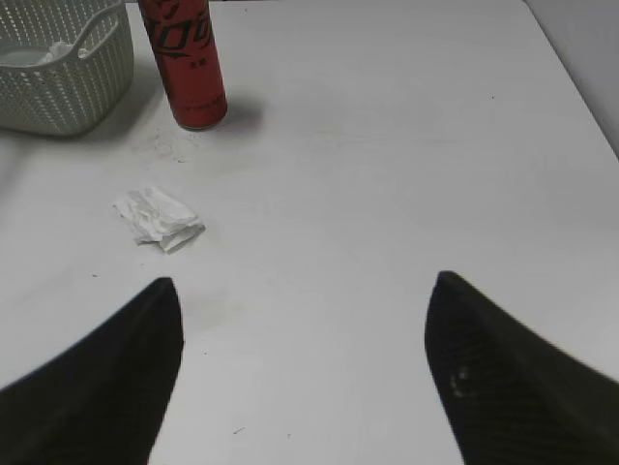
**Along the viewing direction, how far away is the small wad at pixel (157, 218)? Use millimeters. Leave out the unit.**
379

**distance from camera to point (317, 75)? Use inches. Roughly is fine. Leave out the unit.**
20

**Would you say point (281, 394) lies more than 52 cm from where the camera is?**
No

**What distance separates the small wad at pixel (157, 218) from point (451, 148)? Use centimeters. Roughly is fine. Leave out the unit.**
26

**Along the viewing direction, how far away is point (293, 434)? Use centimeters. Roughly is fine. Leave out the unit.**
29

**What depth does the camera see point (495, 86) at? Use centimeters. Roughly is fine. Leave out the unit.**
49

